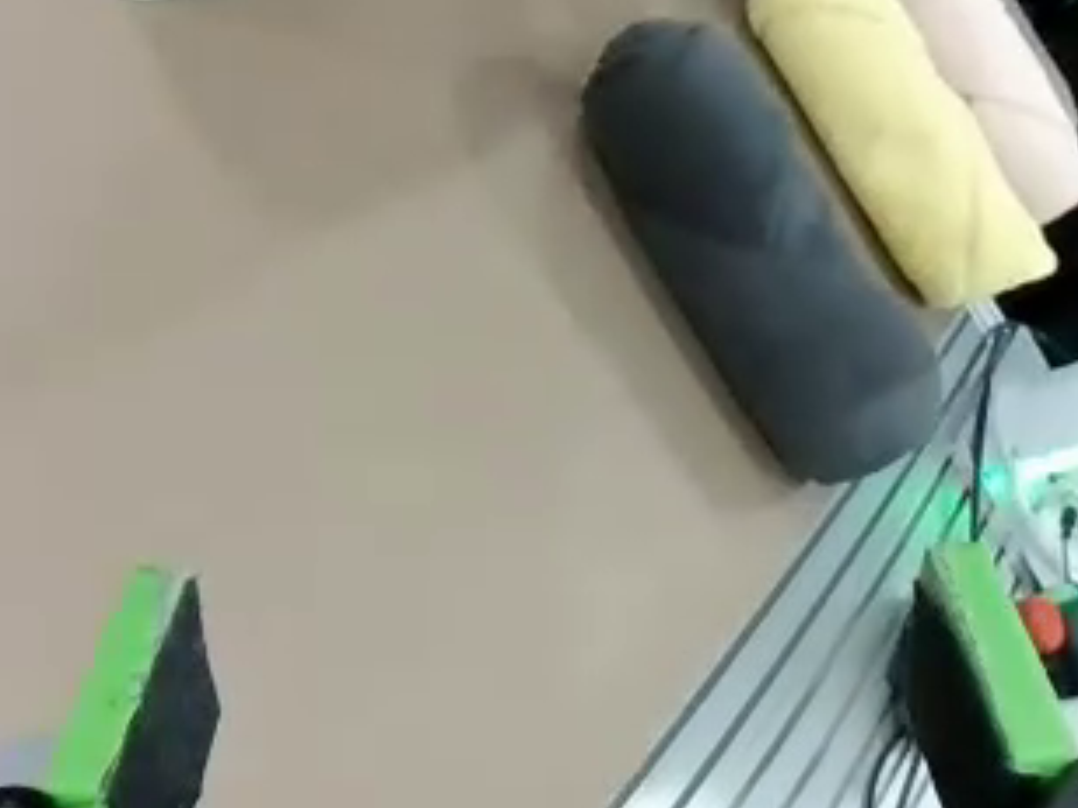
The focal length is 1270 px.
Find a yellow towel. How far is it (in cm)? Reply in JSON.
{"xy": [904, 141], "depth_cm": 65.4}
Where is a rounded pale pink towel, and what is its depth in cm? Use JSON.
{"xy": [988, 61], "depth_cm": 77.9}
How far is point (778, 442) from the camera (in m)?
0.519
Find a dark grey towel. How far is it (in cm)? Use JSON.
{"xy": [810, 334], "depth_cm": 49.5}
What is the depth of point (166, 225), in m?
0.380
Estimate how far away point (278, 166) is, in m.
0.419
